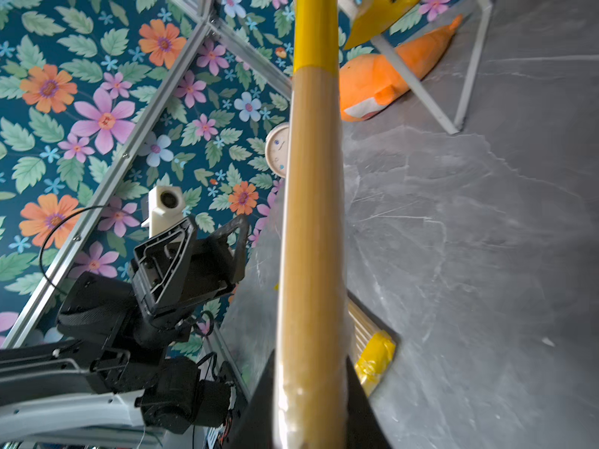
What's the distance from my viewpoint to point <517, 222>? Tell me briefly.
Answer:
About 0.215 m from the camera.
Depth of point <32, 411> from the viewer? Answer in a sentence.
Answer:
I'd estimate 0.348 m.
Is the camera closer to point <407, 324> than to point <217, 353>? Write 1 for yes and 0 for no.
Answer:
1
